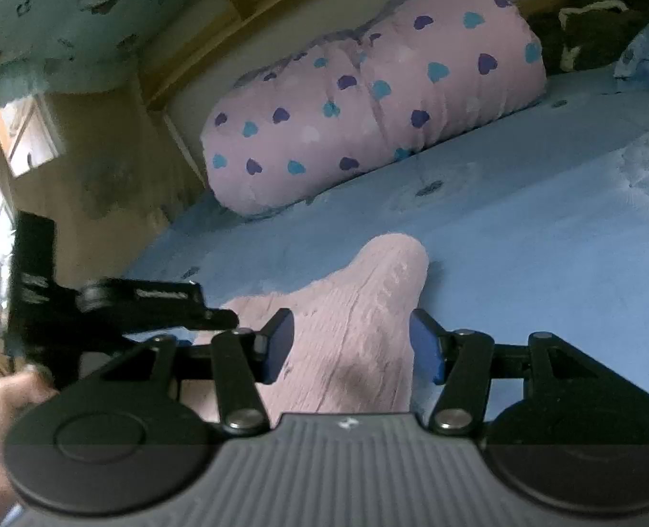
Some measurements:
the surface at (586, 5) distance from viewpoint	61.2cm.
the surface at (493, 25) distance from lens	51.6cm.
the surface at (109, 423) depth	5.2cm.
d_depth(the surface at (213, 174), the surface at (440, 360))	77.5cm.
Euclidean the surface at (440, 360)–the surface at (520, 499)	5.6cm.
